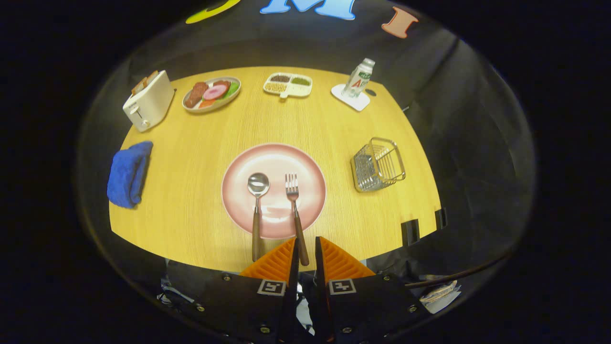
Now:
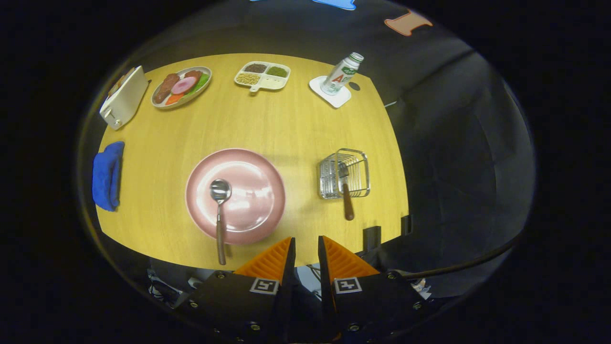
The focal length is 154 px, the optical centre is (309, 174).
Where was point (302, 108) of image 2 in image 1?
[329, 112]
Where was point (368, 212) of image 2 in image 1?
[404, 206]
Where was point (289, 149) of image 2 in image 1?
[324, 147]
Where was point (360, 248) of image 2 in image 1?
[399, 243]
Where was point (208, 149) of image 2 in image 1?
[244, 147]
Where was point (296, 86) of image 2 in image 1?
[320, 93]
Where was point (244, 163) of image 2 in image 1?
[281, 156]
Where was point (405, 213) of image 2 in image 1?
[438, 207]
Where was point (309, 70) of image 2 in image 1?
[328, 80]
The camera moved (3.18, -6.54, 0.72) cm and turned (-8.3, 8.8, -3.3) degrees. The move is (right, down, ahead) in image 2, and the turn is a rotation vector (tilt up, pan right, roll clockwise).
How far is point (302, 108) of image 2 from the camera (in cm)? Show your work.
Match in image 1: (329, 112)
Lens distortion: too large to triangulate
Estimated depth ≈ 40.2 cm
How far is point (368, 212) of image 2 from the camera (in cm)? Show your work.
Match in image 1: (404, 206)
Lens distortion: too large to triangulate
Estimated depth ≈ 40.0 cm
